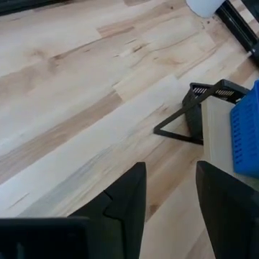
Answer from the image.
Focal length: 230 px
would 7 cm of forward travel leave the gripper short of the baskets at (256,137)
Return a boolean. true
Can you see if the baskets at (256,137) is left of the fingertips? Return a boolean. false
